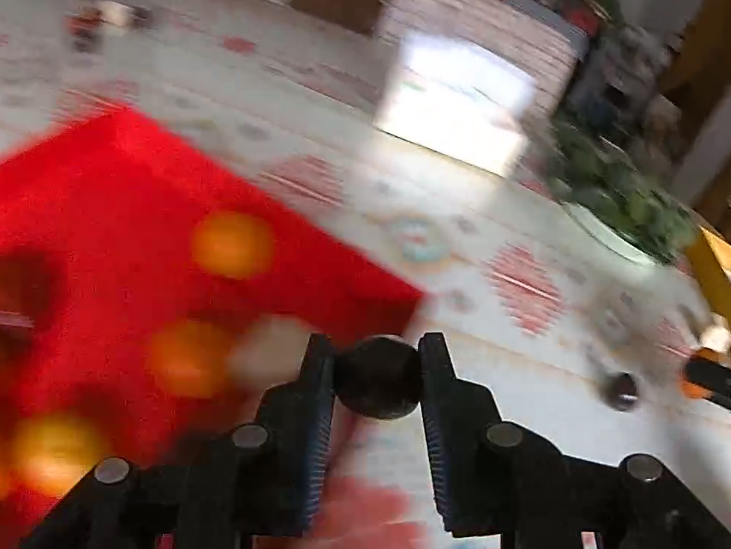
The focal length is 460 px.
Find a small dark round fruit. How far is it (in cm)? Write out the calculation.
Location: (377, 376)
Opposite edges: (378, 336), (378, 419)
Span in the image = 419 - 336 = 83 px
Real span: about 2.2 cm
Depth = focal length * real span / span in the image = 460 * 2.2 / 83 = 12.2 cm
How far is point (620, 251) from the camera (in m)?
0.435
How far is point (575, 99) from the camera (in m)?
3.758
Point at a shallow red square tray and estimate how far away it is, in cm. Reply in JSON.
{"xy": [110, 197], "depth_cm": 24.0}
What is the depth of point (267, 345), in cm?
18.5
